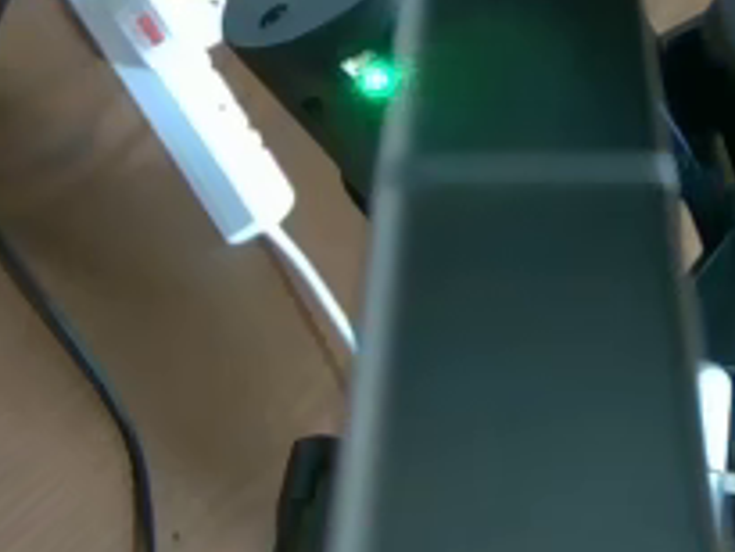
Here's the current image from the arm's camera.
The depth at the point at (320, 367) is 699 millimetres.
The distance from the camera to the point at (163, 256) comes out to 623 millimetres.
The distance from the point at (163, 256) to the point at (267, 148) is 162 millimetres.
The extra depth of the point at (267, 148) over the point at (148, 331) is 179 millimetres.
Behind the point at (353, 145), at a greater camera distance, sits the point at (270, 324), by 444 millimetres.
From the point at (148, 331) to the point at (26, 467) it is 112 millimetres.
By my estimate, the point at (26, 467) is 487 millimetres from the camera.
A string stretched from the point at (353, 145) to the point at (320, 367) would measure 473 millimetres.
